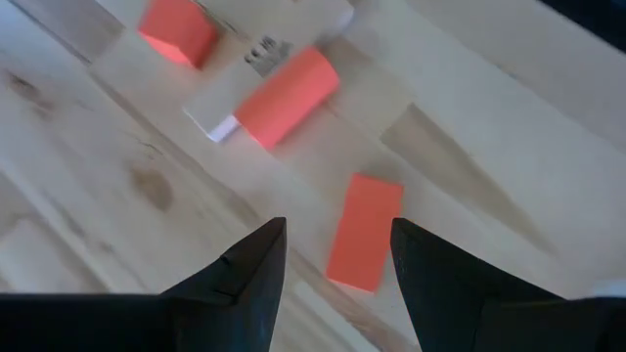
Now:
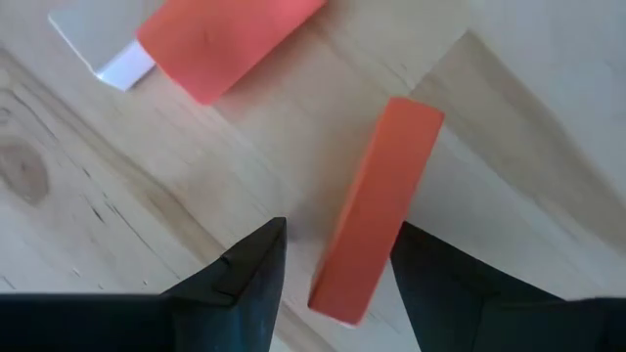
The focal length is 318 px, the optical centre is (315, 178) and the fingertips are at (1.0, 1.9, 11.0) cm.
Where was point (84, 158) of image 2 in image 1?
[194, 183]
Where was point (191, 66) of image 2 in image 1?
[262, 129]
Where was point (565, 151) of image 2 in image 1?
[470, 166]
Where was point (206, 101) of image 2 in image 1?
[268, 146]
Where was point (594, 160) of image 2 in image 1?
[487, 171]
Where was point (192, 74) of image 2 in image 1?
[262, 133]
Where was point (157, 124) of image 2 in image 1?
[237, 162]
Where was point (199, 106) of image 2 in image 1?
[263, 149]
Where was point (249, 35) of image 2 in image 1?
[292, 109]
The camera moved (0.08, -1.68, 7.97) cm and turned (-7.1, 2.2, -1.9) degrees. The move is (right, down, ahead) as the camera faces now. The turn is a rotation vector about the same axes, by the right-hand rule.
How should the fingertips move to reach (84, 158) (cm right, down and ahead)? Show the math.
In image 1: (194, 183)
Lens distortion: small
Without the rotation = (194, 183) rotated by (7.1, -2.2, 1.9) degrees = (180, 139)
Disparity in x = 180 - 84 = 96 px
Pixels from centre = 180 - 315 = -135 px
Depth = (focal length · move right - pixels from centre · move ahead) / disparity = (318 · 0.08 - (-135) · 7.97) / 96 = (25.44 - (-1075.95)) / 96 = 1101.39 / 96 = 11.5 cm
Right of the camera = (x - centre x) · depth / focal length = (84 - 315) · 11.5 / 318 = -8.4 cm
Down from the camera = (y - centre y) · depth / focal length = (158 - 178) · 11.5 / 318 = -0.7 cm
From the fingertips = (right, down, depth) - fingertips = (-8.4, -0.7, 11.5) - (1.0, 1.9, 11.0) = (-9.4, -2.6, 0.5) cm
Would closing now pinch that exact spot? no
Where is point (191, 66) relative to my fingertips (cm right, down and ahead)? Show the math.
In image 1: (262, 129)
Lens distortion: small
Without the rotation = (262, 129) rotated by (7.1, -2.2, 1.9) degrees = (250, 85)
Disparity in x = 250 - 191 = 59 px
Pixels from centre = 250 - 315 = -65 px
Depth = (focal length · move right - pixels from centre · move ahead) / disparity = (318 · 0.08 - (-65) · 7.97) / 59 = (25.44 - (-518.05)) / 59 = 543.49 / 59 = 9.2 cm
Right of the camera = (x - centre x) · depth / focal length = (191 - 315) · 9.2 / 318 = -3.6 cm
Down from the camera = (y - centre y) · depth / focal length = (66 - 178) · 9.2 / 318 = -3.2 cm
From the fingertips = (right, down, depth) - fingertips = (-3.6, -3.2, 9.2) - (1.0, 1.9, 11.0) = (-4.6, -5.1, -1.8) cm
Would closing now pinch that exact spot? no
